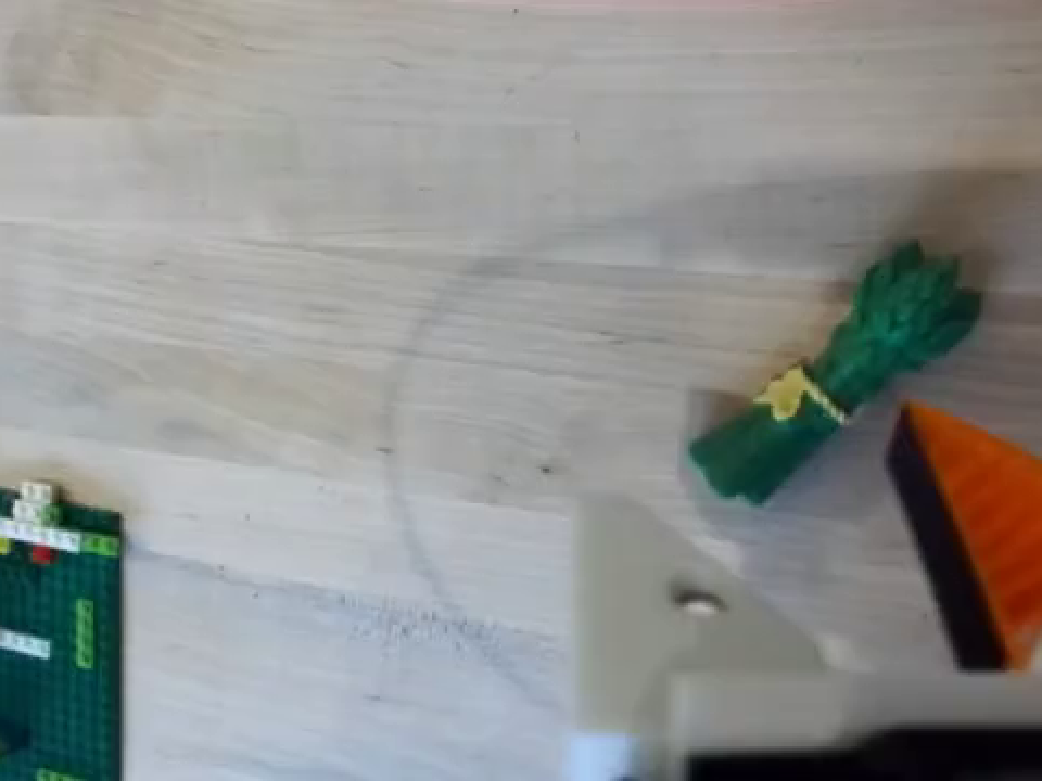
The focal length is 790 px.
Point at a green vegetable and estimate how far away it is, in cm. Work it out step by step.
Location: (836, 376)
Opposite edges: (704, 476), (961, 266)
Span in pixels = √((961 - 704)² + (476 - 266)²) = 332 px
True span ≈ 9.7 cm
Depth = focal length × true span / span in pixels = 790 × 9.7 / 332 = 23.1 cm
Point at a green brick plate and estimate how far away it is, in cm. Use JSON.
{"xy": [22, 632], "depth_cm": 36.0}
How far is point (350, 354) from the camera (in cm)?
30.7
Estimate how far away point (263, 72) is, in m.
0.30
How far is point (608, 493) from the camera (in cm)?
28.3
